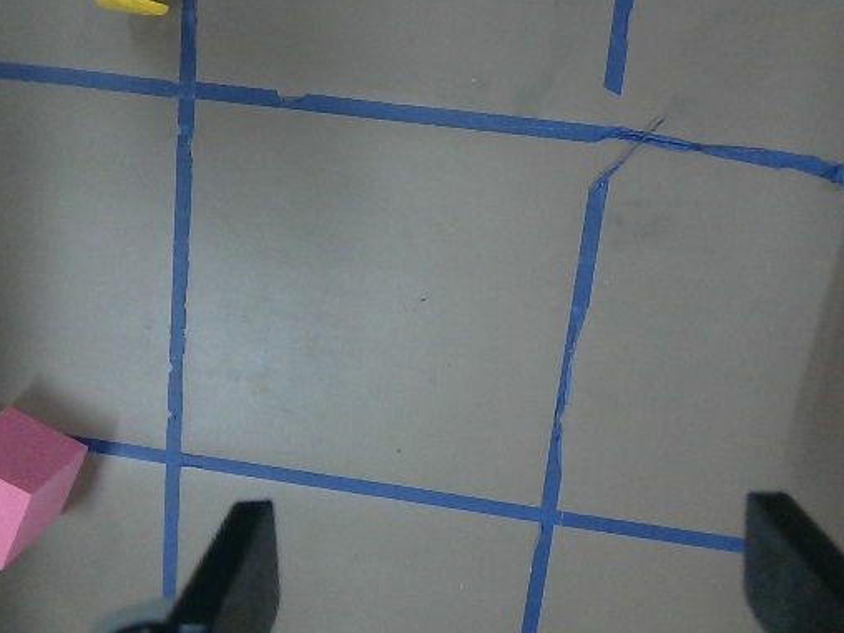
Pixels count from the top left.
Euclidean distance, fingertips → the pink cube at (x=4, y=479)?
~403 mm

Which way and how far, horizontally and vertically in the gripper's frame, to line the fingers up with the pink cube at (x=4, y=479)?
273 mm left / 113 mm down

